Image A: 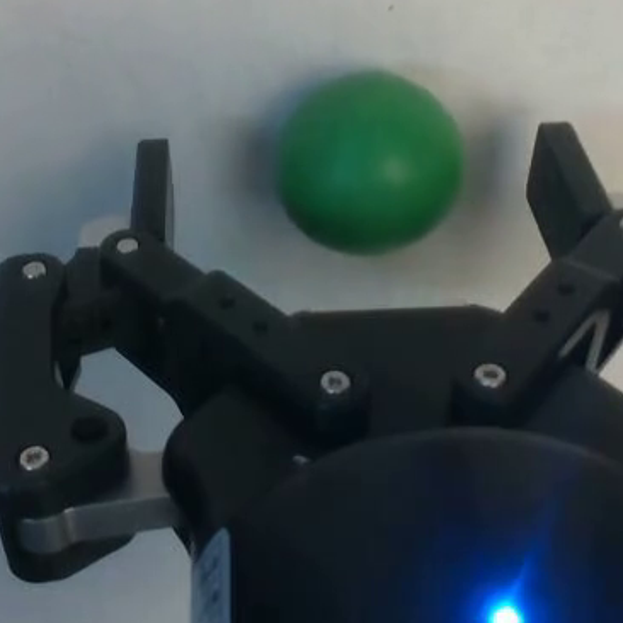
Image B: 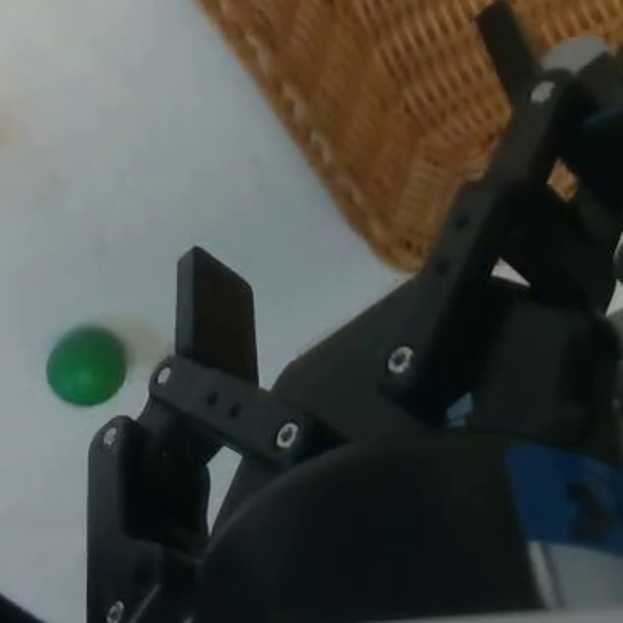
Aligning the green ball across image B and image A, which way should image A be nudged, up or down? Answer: Down.
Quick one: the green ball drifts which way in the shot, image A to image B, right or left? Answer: Left.
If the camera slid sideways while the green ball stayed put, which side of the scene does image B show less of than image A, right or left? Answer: Left.
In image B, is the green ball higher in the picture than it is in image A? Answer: No.
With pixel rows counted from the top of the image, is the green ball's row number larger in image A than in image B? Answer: No.
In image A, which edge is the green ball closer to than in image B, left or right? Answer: Right.
